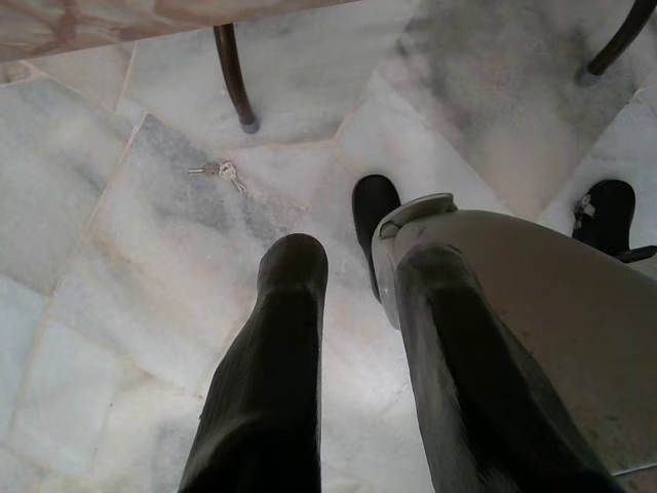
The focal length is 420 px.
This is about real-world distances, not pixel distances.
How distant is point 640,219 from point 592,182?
0.091 meters

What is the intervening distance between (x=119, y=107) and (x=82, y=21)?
30.3 centimetres

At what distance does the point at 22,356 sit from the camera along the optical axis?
2.180 ft

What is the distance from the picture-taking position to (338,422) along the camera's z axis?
0.674 metres

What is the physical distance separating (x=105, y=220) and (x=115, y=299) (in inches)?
4.90

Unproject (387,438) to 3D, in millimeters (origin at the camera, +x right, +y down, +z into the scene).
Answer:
(92, 318, 677)

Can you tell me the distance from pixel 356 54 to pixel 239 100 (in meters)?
0.186

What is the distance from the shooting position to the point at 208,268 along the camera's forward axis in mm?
634

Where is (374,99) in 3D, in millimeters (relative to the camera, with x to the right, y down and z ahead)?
(60, -206, 587)

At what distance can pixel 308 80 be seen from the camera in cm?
58.4

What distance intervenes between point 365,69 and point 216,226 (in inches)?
12.37

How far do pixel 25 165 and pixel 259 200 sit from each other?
0.352m

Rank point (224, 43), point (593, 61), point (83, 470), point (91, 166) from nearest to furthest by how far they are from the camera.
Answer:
point (224, 43) → point (593, 61) → point (91, 166) → point (83, 470)

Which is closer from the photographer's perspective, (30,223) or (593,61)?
(593,61)

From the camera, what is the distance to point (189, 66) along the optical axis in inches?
22.94

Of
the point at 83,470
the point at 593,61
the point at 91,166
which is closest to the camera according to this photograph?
the point at 593,61

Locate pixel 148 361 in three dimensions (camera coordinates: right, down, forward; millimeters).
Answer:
(-294, 187, 662)

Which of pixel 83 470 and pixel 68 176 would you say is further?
pixel 83 470

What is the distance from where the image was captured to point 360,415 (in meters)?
0.671

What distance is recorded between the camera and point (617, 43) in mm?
496

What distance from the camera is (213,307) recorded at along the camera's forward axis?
0.645m

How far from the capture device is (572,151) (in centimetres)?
59.2
